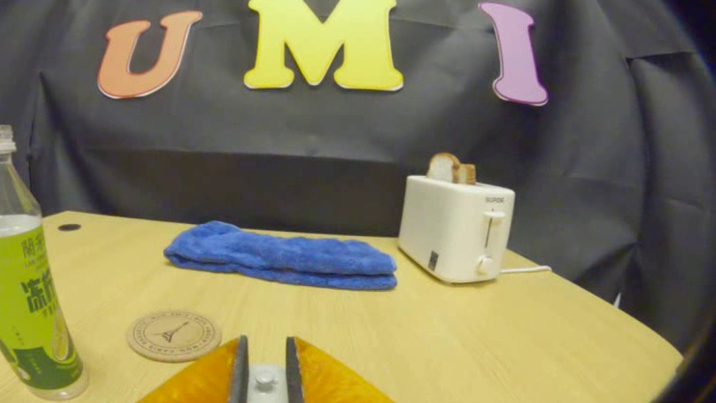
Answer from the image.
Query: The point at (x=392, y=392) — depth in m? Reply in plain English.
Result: I'd say 0.20 m.
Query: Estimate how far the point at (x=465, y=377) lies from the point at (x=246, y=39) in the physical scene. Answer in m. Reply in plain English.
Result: 0.80 m
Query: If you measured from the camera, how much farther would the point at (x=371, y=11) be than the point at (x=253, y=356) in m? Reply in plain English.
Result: Around 0.39 m, I think.
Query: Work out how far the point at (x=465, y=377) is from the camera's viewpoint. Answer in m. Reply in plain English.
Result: About 0.22 m from the camera.
